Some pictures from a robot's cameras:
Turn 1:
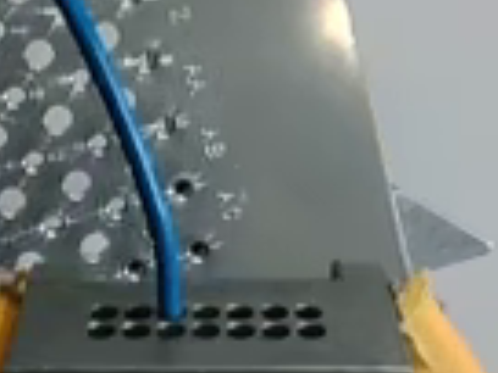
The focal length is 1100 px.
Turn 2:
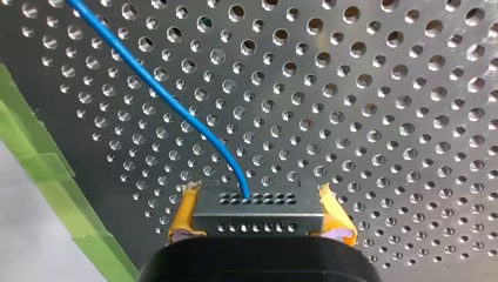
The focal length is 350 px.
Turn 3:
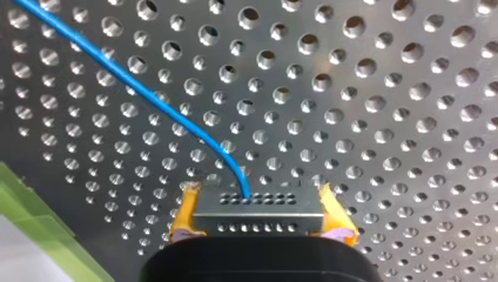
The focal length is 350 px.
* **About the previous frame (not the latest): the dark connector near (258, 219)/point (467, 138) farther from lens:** point (467, 138)
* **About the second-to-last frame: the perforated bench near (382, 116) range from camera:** 22.5 centimeters
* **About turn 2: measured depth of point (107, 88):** 24.2 centimeters
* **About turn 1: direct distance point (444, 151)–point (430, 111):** 1.5 centimeters
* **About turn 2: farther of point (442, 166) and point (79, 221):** point (79, 221)
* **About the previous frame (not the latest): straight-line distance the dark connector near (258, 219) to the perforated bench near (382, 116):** 14.8 centimeters
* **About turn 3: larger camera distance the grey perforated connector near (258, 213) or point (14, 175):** point (14, 175)
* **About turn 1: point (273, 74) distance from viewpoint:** 32.9 centimeters
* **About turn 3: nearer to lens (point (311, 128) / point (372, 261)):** point (311, 128)
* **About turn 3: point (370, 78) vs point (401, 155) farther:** point (401, 155)
